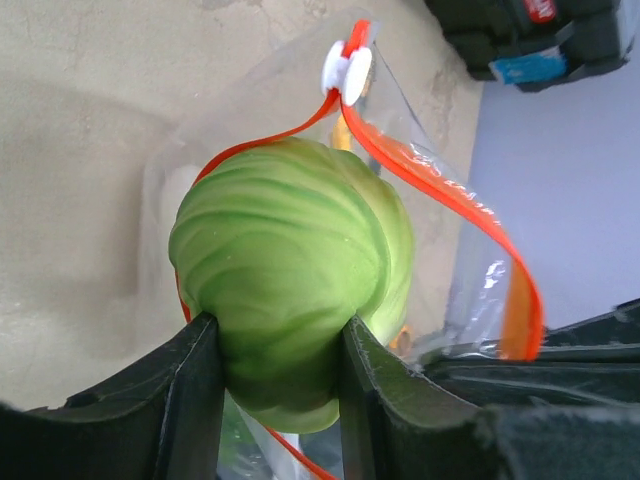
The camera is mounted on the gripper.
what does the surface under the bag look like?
a beige, slightly stained surface
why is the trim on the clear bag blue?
the trim on the clear bag isn't blue, it's orange-red.
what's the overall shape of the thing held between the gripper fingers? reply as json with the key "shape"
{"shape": "round"}
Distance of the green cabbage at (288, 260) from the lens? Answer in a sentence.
The green cabbage at (288, 260) lies at roughly 12.3 cm from the camera.
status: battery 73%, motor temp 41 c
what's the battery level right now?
73%
